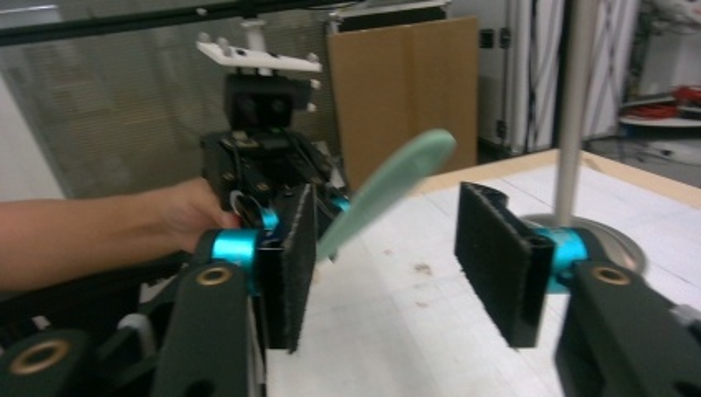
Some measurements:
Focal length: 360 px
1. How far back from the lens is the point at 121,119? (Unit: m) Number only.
2.257
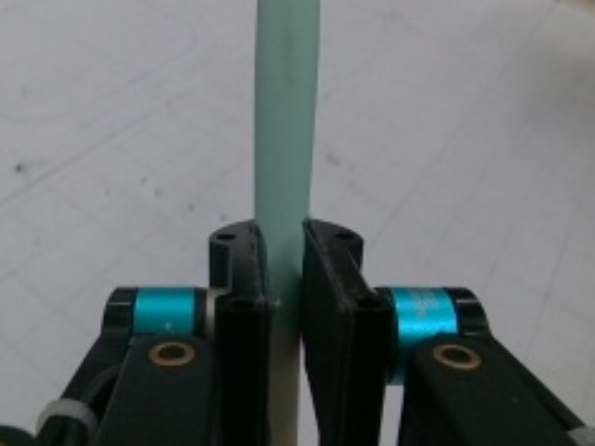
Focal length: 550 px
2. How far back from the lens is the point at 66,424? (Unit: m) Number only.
0.059
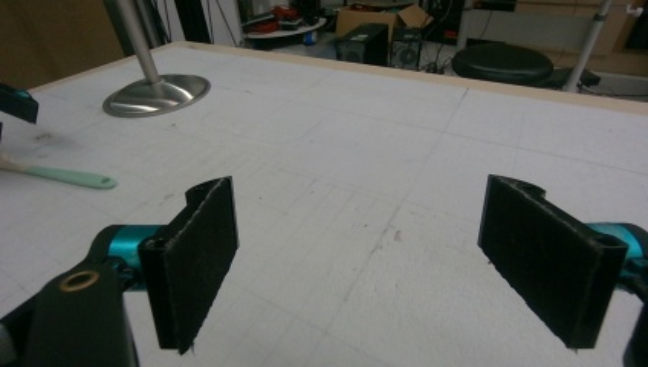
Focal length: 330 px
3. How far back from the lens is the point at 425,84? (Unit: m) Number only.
0.459
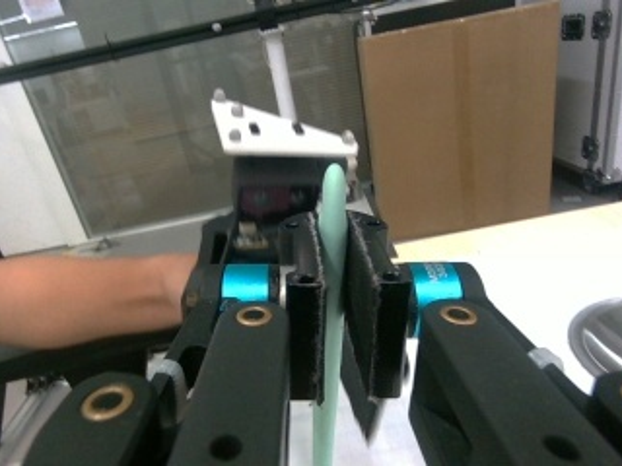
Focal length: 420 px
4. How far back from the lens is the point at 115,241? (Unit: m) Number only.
2.667
